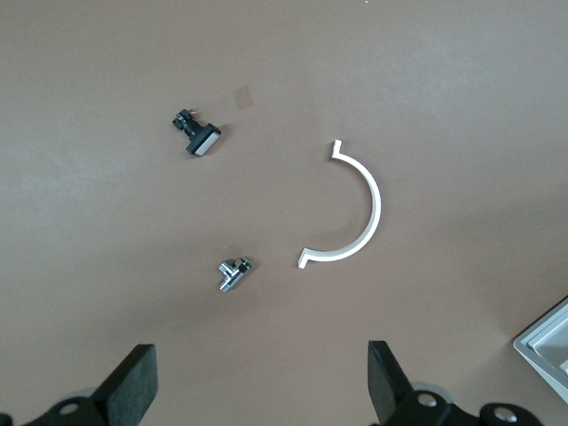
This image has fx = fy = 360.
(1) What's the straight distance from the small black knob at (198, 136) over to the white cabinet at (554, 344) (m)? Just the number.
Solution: 0.613
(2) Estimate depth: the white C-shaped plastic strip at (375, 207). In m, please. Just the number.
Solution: 0.526
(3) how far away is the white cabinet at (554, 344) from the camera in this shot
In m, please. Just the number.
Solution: 0.534
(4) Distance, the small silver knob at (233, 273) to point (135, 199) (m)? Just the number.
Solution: 0.186
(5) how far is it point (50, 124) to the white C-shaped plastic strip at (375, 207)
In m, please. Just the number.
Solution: 0.498
